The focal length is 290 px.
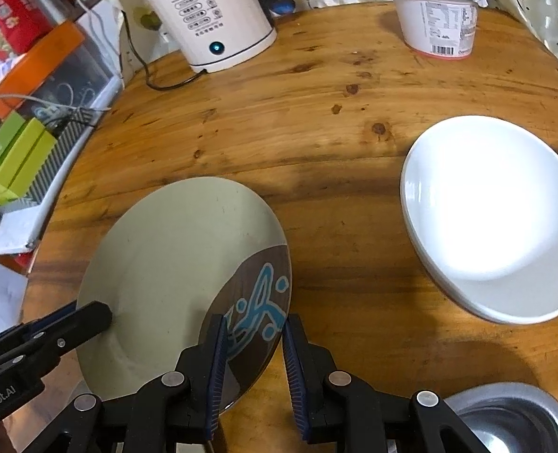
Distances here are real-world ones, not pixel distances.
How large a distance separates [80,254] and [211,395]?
0.944 ft

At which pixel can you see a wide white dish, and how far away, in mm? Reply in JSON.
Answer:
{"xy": [497, 215], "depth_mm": 127}

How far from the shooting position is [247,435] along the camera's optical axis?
140 millimetres

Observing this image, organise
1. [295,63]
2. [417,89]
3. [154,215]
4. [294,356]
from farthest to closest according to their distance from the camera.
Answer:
[295,63]
[417,89]
[154,215]
[294,356]

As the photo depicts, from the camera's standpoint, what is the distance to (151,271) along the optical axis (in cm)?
16.5

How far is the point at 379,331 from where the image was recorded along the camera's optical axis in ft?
0.497

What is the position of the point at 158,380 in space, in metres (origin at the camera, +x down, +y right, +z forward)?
(0.044, -0.034, 0.069)

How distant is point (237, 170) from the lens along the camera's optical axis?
0.247 m

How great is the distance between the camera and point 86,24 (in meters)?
0.447

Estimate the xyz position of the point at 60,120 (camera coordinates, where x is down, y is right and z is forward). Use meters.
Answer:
(-0.233, -0.441, 0.444)

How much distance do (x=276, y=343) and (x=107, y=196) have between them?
0.957 ft

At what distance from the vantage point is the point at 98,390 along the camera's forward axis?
0.124 m

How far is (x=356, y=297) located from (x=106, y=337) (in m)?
0.157

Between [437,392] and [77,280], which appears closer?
[437,392]

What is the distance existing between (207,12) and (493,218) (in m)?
0.369

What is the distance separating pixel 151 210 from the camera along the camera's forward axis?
0.180m

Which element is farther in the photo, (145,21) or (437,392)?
(145,21)

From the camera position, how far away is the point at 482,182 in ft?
0.414

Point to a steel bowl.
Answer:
[521,428]
